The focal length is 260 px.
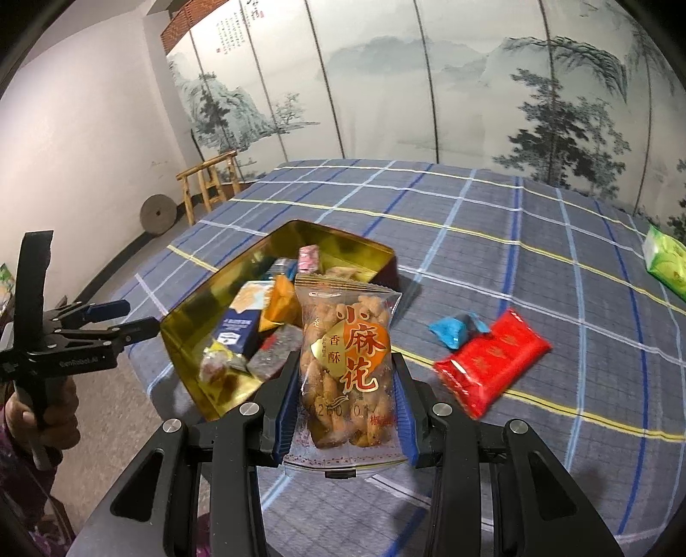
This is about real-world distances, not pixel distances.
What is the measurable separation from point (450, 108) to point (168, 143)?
3.03m

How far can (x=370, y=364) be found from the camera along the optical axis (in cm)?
10.2

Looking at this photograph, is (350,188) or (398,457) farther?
(350,188)

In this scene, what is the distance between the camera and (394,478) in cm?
15.6

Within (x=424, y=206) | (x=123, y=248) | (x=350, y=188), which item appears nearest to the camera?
(x=424, y=206)

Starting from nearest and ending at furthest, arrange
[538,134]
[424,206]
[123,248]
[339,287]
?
1. [339,287]
2. [424,206]
3. [538,134]
4. [123,248]

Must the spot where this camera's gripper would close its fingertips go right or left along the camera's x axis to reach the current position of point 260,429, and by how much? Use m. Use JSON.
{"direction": "left", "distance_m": 0.027}

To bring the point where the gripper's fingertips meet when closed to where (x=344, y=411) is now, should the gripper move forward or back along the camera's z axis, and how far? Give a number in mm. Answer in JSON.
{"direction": "back", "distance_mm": 36}

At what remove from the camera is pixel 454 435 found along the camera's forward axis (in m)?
0.06

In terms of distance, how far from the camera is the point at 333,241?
12.98 inches

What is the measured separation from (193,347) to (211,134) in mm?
2073

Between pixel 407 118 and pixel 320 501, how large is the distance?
48.28 inches

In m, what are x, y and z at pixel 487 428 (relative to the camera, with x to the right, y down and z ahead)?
(0.047, 0.045, 0.069)

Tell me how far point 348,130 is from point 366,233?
102.1 cm

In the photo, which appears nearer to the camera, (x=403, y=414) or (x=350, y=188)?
(x=403, y=414)

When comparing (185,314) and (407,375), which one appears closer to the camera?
(407,375)

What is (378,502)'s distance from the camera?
14.4 cm

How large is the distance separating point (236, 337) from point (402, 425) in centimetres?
22.3

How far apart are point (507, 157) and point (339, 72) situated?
825mm

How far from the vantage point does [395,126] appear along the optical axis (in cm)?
99.2

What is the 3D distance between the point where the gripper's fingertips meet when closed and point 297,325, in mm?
144

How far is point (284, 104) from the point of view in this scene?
3.952ft

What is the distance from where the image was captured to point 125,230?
218.8 centimetres

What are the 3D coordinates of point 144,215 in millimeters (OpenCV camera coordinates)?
(-2252, -854, 2268)

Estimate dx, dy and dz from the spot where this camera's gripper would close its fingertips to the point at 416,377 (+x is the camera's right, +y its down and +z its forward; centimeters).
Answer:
(6.2, 3.8, 8.4)

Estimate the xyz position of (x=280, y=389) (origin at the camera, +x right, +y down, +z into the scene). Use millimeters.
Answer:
(-23, 36, 89)

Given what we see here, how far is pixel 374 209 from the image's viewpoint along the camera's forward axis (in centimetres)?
43.7
